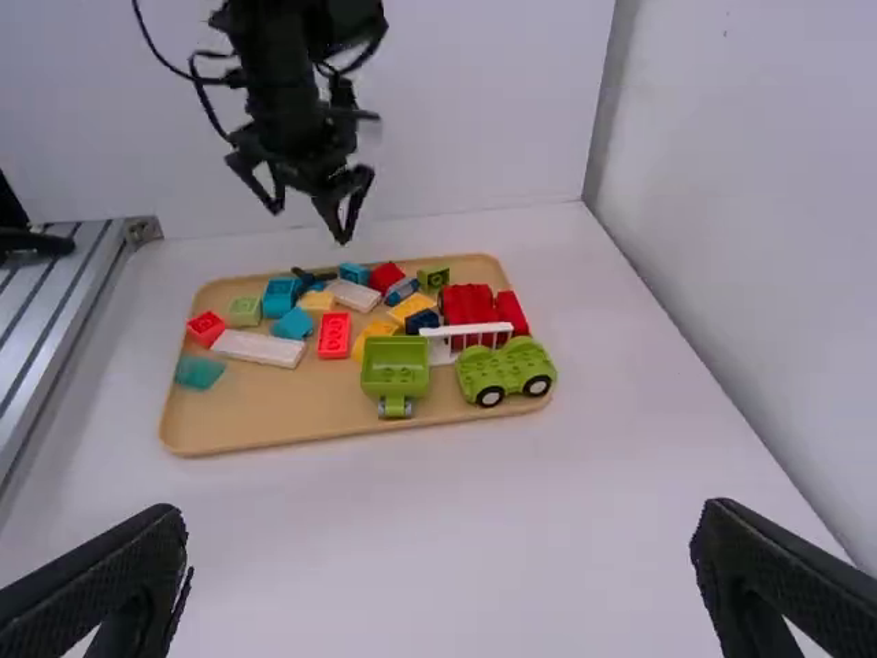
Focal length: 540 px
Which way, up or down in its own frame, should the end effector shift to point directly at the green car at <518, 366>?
down
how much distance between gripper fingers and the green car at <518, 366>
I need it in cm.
44.4
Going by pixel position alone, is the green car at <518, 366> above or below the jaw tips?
above
